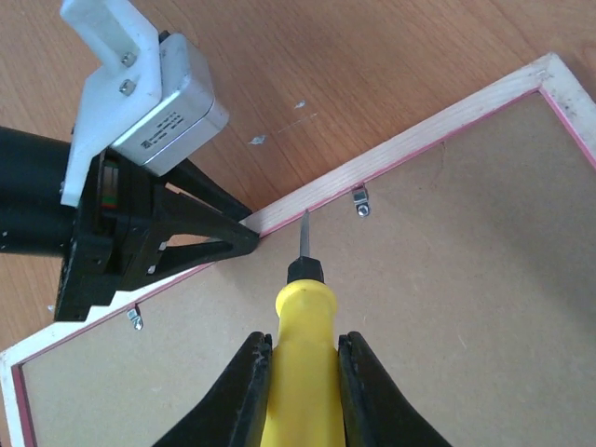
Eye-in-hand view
The distance from the camera to point column 328, row 246 comes out to 8.7 inches.
Measured from the camera, point column 282, row 63 is 10.2 inches away.
The z-distance from the camera to point column 440, row 220 is 7.9 inches.
The segment joining point column 440, row 220 and point column 328, row 246 has a length of 2.6 inches.
